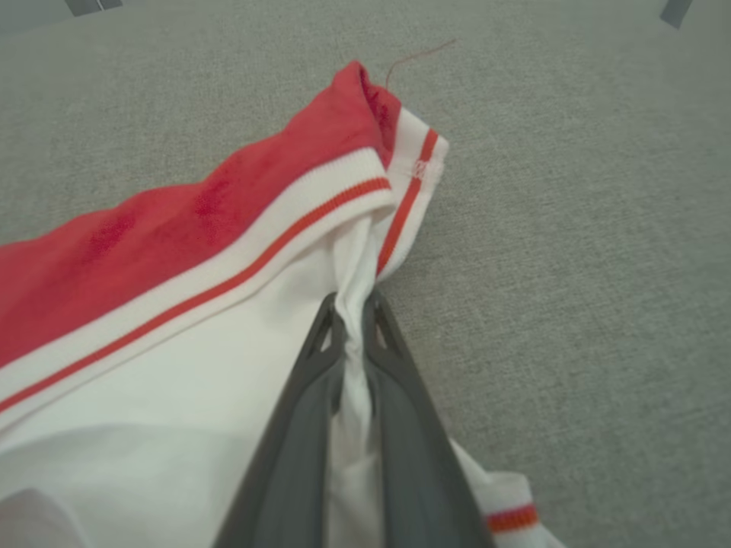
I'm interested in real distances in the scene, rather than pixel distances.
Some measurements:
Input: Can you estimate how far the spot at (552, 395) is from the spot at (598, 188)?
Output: 3.4 inches or so.
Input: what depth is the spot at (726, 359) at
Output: Depth: 4.7 inches.
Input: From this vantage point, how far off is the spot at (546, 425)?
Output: 4.3 inches, roughly.
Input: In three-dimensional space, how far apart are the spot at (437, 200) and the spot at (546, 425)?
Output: They're about 3.3 inches apart.
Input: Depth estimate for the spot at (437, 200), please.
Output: The camera is 5.7 inches from the spot at (437, 200).
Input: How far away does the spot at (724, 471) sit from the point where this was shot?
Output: Somewhere near 4.2 inches.
